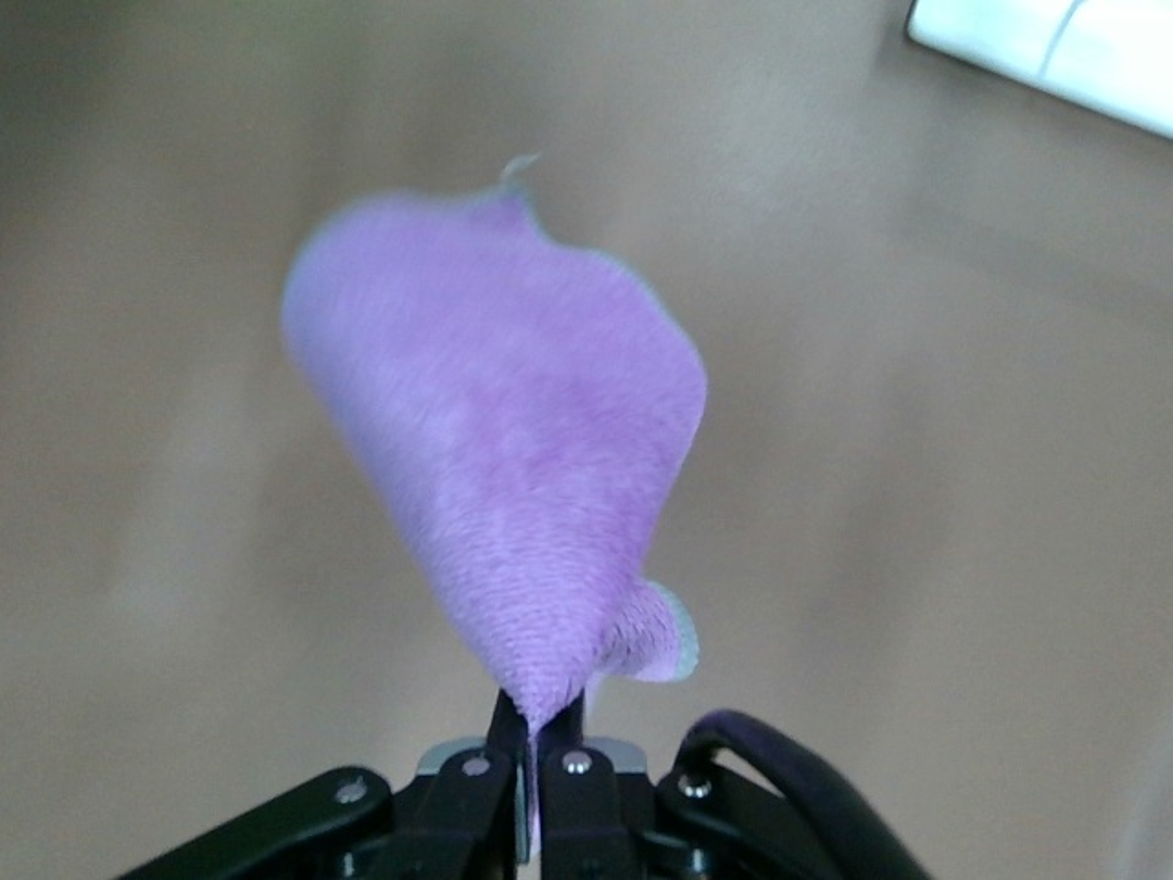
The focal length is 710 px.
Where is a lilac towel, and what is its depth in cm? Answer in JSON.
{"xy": [510, 385], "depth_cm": 18.0}
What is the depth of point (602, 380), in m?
0.187
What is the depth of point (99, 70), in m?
0.486
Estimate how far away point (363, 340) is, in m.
0.189
